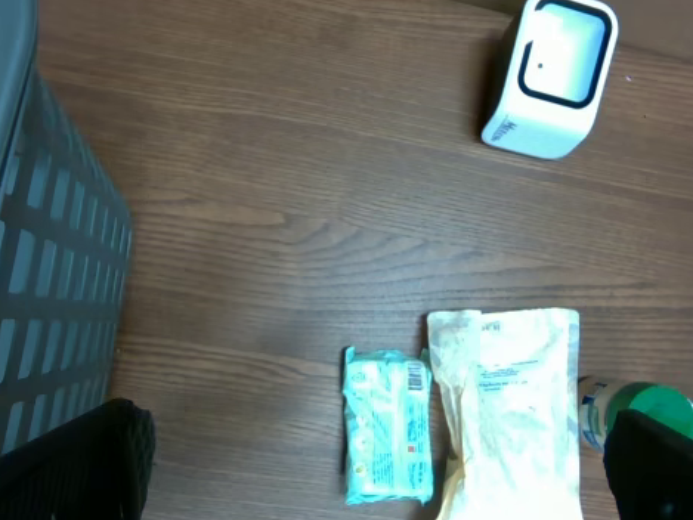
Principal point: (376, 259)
**from the fingertips to the white barcode scanner, what's the x, y, z offset in cm? axes are x right, y down, z forward.**
(16.0, -22.3, 31.9)

**Tell me where the teal packet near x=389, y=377 is, measured from the fingertips: x, y, z in cm, camera axes x right, y down, z forward.**
(1.2, 6.5, 30.7)

